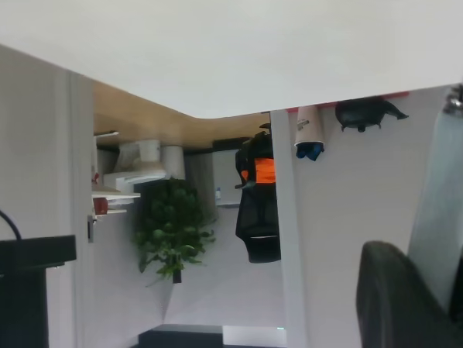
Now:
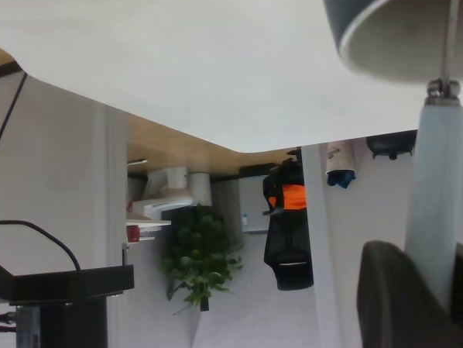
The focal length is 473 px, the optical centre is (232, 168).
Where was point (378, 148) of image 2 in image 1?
[347, 120]
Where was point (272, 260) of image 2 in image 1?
[243, 233]
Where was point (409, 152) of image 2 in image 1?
[378, 125]
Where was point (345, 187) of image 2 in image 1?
[314, 159]
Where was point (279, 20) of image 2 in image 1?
out of view
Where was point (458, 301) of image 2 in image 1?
on the gripper
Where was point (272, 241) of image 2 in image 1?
[244, 214]
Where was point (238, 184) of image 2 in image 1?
[212, 158]
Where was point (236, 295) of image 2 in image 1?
[208, 268]
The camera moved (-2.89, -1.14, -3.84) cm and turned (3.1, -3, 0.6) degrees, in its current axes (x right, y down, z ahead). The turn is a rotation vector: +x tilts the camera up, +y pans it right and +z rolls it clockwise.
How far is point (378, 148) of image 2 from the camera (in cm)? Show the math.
Match in image 1: (347, 120)
Lens distortion: small
Corrected for the turn = (347, 120) rotated by (-3.1, 3, -0.6) degrees = (373, 144)
Parallax in x = 373 - 378 = -5 px, too small to triangulate
Depth by eye ≈ 158.6 cm
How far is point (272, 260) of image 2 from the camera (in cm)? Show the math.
Match in image 1: (243, 233)
Lens distortion: small
Corrected for the turn = (243, 233) rotated by (-3.1, 3, -0.6) degrees = (269, 259)
Parallax in x = 269 - 272 = -3 px, too small to triangulate
Depth by eye ≈ 448.2 cm
